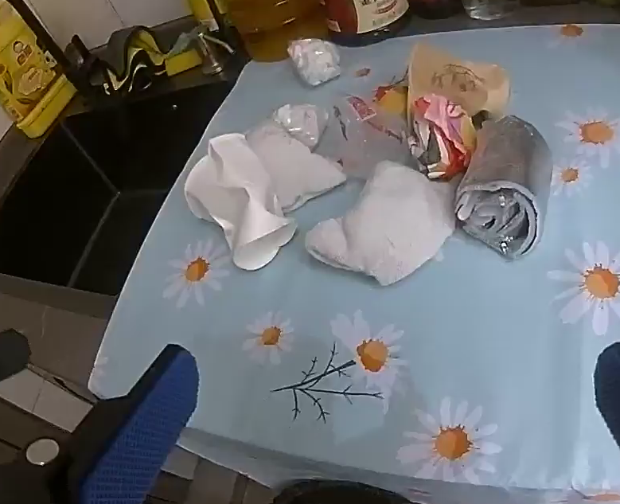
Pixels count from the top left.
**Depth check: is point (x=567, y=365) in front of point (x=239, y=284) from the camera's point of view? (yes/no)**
yes

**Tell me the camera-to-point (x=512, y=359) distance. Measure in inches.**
10.3

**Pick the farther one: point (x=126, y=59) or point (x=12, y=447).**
point (x=12, y=447)

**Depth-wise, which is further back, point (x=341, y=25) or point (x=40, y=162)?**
point (x=40, y=162)

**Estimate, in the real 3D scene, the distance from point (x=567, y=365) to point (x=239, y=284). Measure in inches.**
9.5

